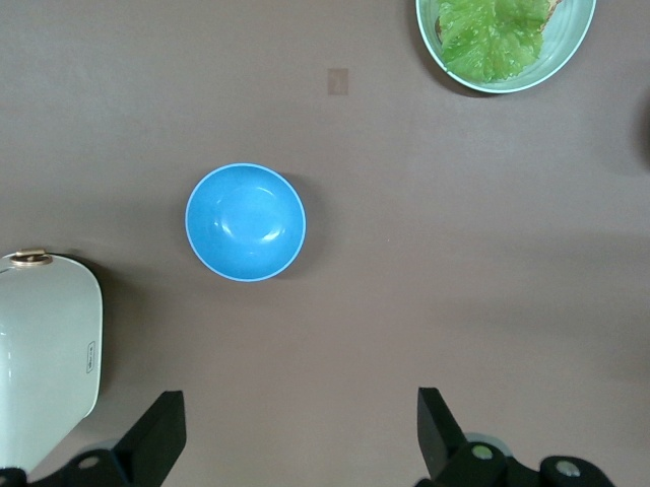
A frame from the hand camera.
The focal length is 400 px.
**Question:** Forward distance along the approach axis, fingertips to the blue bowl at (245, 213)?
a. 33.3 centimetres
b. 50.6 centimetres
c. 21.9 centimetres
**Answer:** a

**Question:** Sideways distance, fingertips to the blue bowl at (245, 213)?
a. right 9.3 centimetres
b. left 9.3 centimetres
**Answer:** b

